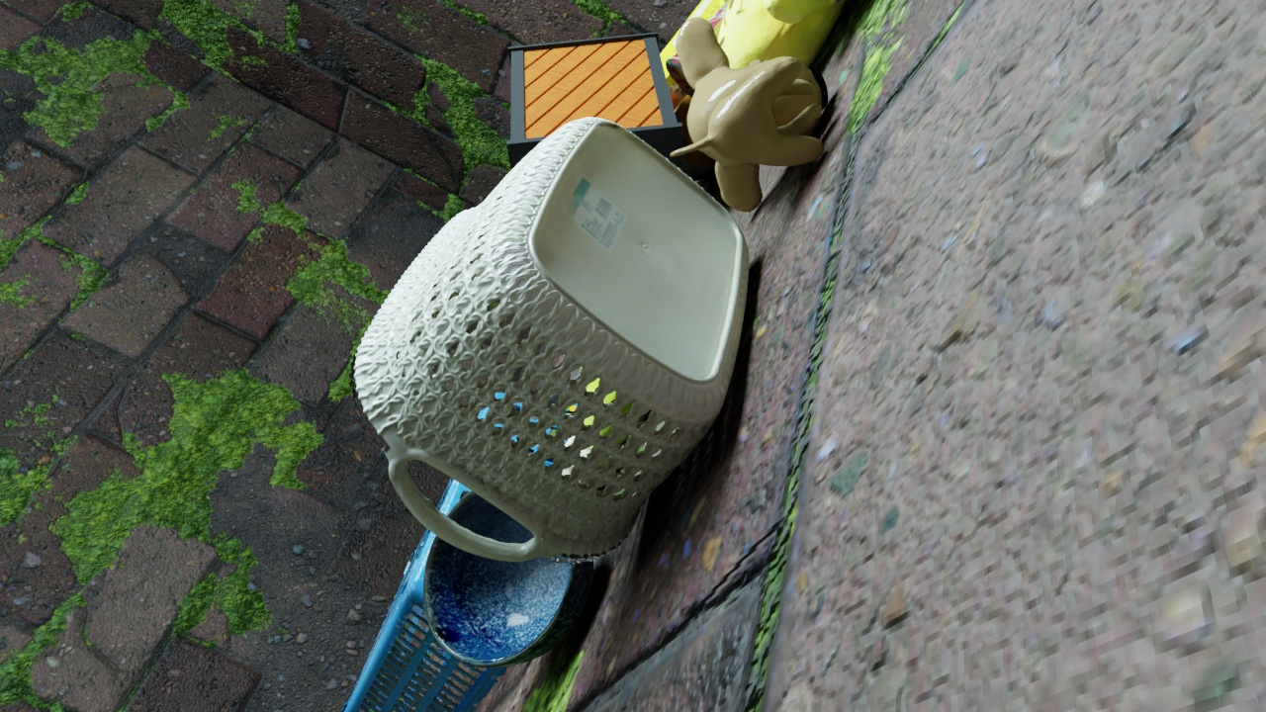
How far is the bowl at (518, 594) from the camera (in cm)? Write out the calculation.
Opposite edges: (432, 543), (572, 626)
Physical size ≈ 10.0 cm
Size in pixels = √((572 − 432)² + (626 − 543)²) = 163 px
Focal length ≈ 910 px
Depth = focal length × physical size ÷ size in pixels = 910 × 10.0 ÷ 163 = 55.8 cm
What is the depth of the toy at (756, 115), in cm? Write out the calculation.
Opposite edges: (691, 18), (751, 211)
Physical size ≈ 12.6 cm
Size in pixels = √((751 − 691)² + (211 − 18)²) = 202 px
Depth = focal length × physical size ÷ size in pixels = 910 × 12.6 ÷ 202 = 56.8 cm
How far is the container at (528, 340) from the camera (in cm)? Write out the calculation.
Opposite edges: (691, 177), (421, 523)
Physical size ≈ 24.8 cm
Size in pixels = √((691 − 421)² + (523 − 177)²) = 439 px
Depth = focal length × physical size ÷ size in pixels = 910 × 24.8 ÷ 439 = 51.4 cm
